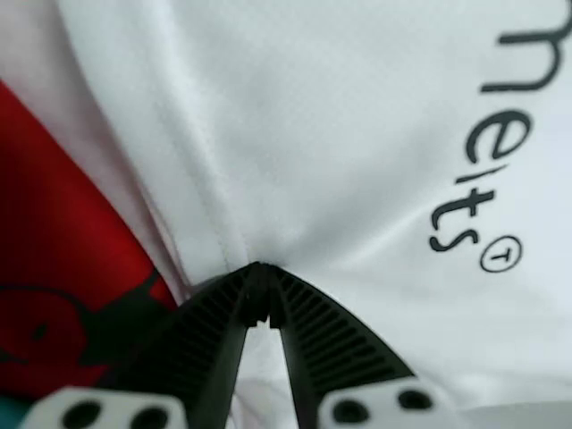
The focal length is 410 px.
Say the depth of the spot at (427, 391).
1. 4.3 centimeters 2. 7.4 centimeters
2
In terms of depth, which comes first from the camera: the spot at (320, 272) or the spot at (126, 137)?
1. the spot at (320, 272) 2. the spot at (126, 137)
2
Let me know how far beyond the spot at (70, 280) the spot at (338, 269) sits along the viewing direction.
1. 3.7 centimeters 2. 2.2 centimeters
2
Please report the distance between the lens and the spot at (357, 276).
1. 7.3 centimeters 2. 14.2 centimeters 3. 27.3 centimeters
2
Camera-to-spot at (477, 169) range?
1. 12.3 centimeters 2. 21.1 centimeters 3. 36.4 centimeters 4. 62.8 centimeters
1
